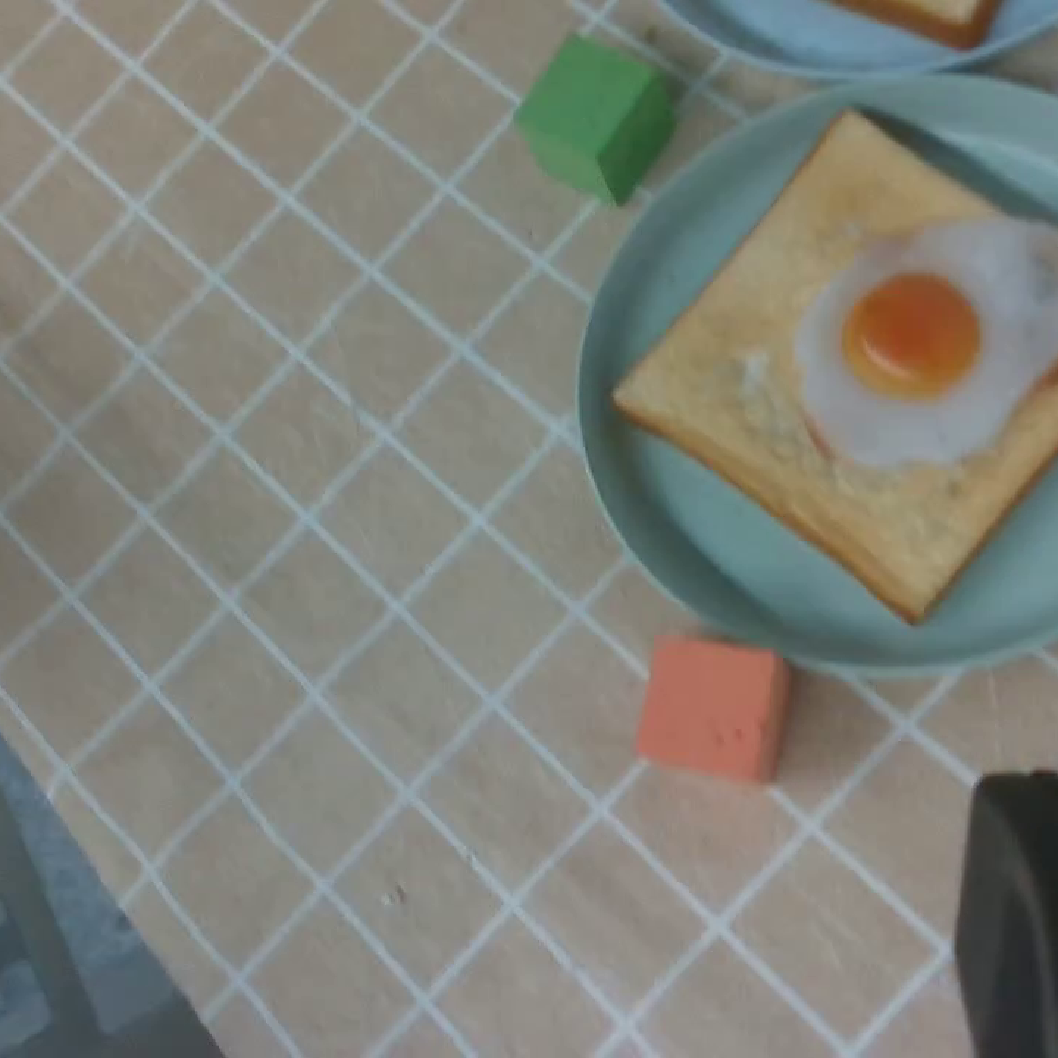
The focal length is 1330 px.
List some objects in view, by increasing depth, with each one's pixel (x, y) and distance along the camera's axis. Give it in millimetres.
1. orange block: [716, 709]; 365 mm
2. green block: [595, 121]; 423 mm

